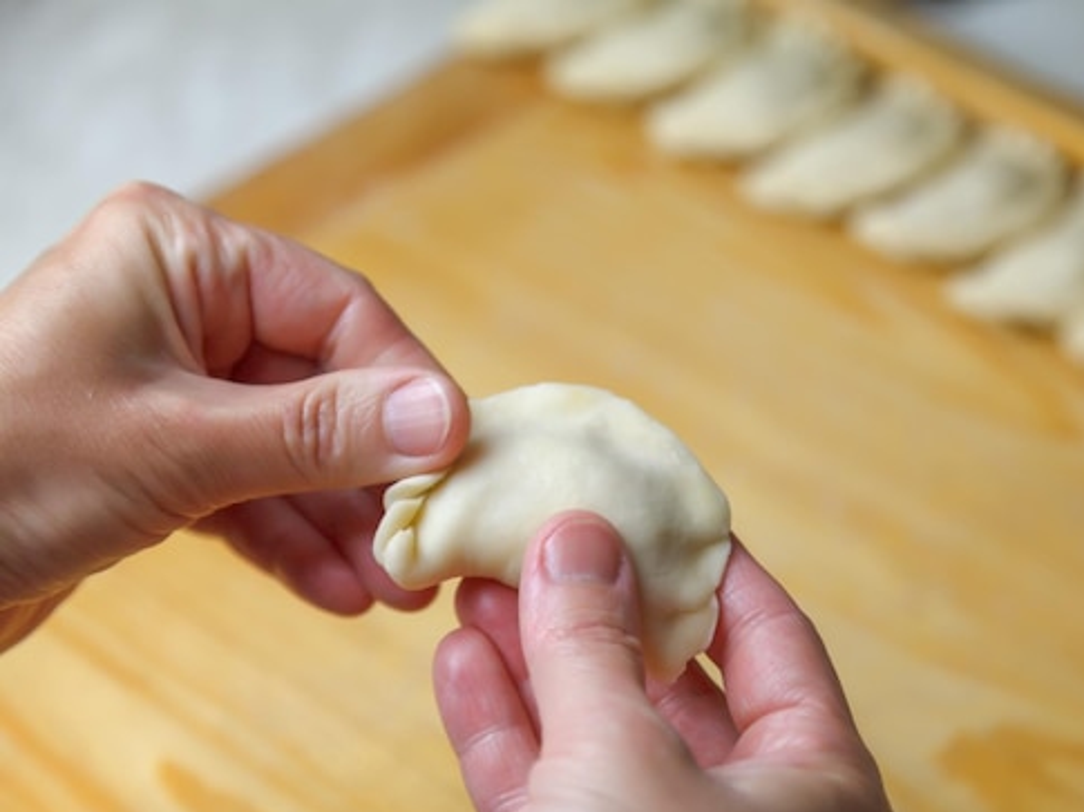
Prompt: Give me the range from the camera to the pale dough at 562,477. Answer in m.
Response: Roughly 0.498 meters from the viewpoint.

